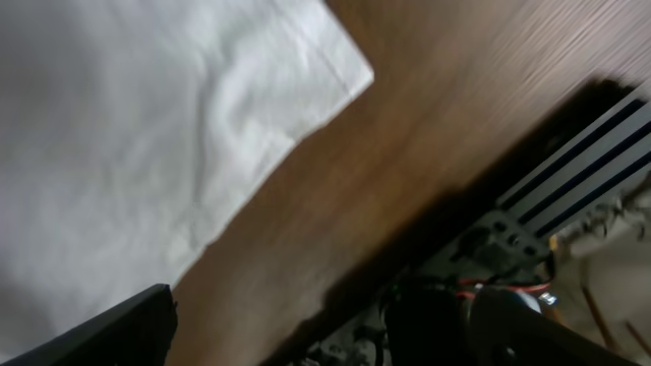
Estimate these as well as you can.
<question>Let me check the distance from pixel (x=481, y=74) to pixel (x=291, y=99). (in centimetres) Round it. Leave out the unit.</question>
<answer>12</answer>
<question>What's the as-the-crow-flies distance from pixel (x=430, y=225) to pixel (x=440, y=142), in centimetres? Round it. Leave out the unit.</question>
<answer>7</answer>
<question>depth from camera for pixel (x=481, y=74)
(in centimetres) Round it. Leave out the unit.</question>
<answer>21</answer>
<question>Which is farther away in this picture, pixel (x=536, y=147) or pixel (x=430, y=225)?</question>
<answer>pixel (x=430, y=225)</answer>
